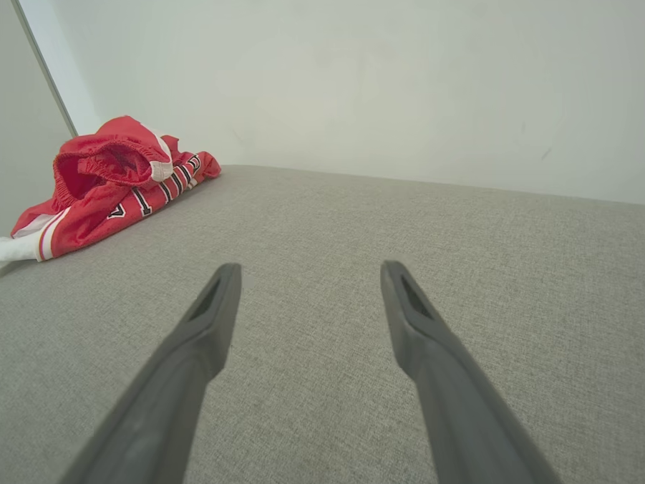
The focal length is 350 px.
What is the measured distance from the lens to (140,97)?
0.894 m

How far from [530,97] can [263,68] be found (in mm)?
455

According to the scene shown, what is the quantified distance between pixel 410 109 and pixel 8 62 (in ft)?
3.262

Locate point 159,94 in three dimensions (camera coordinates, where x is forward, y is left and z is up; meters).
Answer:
(0.852, 0.387, 0.351)

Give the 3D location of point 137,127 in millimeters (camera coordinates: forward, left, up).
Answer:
(488, 254, 157)

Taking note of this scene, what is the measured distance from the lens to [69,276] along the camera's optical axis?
14.19 inches

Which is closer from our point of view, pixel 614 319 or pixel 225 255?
pixel 614 319

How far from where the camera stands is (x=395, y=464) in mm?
156

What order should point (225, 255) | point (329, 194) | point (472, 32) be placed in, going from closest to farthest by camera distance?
point (225, 255)
point (329, 194)
point (472, 32)

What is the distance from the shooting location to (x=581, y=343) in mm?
187

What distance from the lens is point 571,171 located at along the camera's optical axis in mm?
475

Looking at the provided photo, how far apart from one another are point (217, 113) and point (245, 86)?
0.107 meters

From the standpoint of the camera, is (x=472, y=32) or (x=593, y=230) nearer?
(x=593, y=230)

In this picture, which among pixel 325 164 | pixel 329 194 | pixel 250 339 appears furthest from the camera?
pixel 325 164

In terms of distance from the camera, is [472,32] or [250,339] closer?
[250,339]

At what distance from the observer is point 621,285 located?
21.9 centimetres

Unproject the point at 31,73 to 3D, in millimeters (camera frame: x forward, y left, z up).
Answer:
(903, 751, 437)

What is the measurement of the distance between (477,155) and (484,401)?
1.758ft

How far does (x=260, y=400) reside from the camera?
197 millimetres

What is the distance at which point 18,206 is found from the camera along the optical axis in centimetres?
91.4

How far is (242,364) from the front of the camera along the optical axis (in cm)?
22.0

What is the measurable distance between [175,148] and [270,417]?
17.71 inches

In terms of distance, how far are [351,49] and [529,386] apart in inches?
21.70
